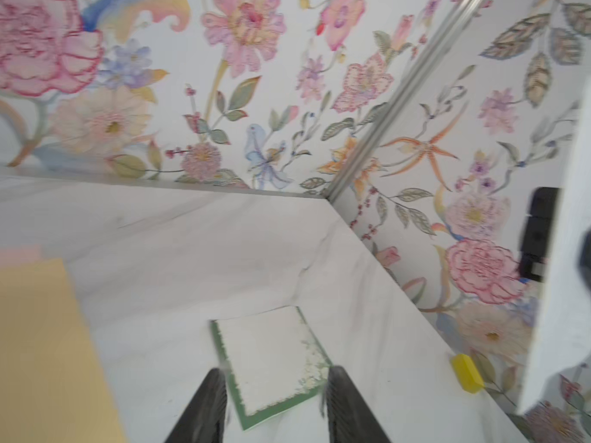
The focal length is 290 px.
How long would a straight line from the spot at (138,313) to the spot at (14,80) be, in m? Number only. 0.317
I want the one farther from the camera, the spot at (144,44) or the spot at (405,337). spot at (405,337)
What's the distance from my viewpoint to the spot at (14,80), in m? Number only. 0.343
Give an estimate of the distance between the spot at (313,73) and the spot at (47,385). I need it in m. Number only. 0.624
